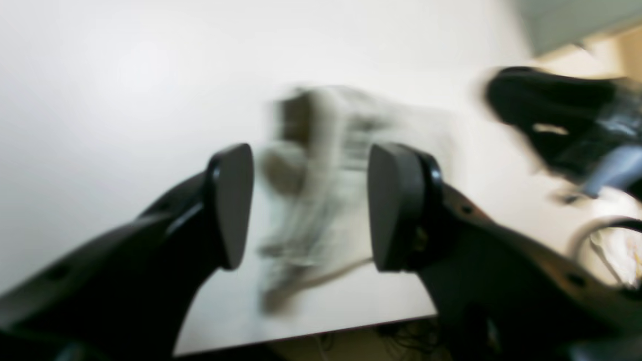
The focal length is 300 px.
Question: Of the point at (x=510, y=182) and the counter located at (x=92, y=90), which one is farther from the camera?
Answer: the point at (x=510, y=182)

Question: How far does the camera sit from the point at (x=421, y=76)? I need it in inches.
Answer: 16.3 inches

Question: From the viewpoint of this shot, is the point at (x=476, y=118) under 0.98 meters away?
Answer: yep

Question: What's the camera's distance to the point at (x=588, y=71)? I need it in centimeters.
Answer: 79.1 centimeters

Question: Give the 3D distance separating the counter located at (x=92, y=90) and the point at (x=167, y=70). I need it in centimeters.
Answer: 5.6 centimeters

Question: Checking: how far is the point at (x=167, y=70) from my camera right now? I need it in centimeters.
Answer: 24.2 centimeters

